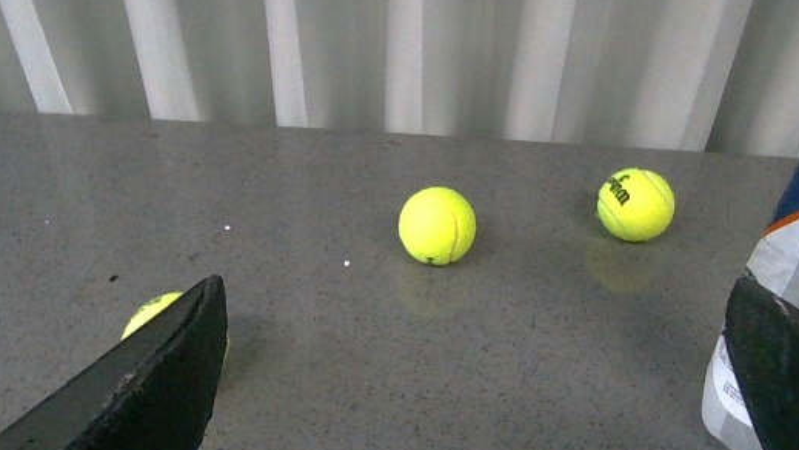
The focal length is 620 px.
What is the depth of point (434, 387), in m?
0.422
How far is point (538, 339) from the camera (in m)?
0.466
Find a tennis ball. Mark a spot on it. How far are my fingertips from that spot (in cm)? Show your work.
Where the fingertips would meet: at (467, 303), depth ≈ 10.2 cm
Tennis ball: at (436, 225), depth ≈ 50.5 cm
Ahead = object depth - fingertip depth = 50.5 - 10.2 = 40.3 cm
Right of the fingertips ≈ 1.0 cm
Down from the fingertips ≈ 2.1 cm
Straight-line distance = sqrt(ahead^2 + right^2 + down^2) = sqrt(40.3^2 + 1.0^2 + 2.1^2) = 40.4 cm
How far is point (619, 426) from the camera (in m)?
0.403
